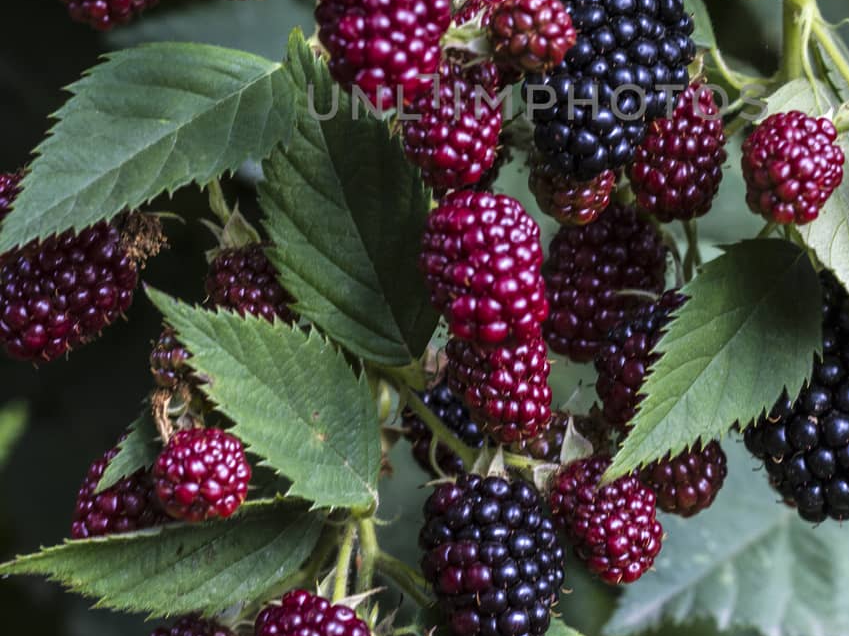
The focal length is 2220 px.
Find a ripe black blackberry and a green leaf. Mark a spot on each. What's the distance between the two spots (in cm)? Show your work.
Ripe black blackberry: at (834, 425), depth ≈ 26.3 cm
Green leaf: at (349, 224), depth ≈ 26.4 cm
Gap across the image ≈ 6.2 cm
Depth gap = 26.4 - 26.3 = 0.1 cm
Total distance = √(gap across the image² + depth gap²) = √(6.2² + 0.1²) = 6.2 cm
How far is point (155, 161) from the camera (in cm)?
25.6
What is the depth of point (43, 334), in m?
0.26
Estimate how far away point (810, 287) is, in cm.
26.5
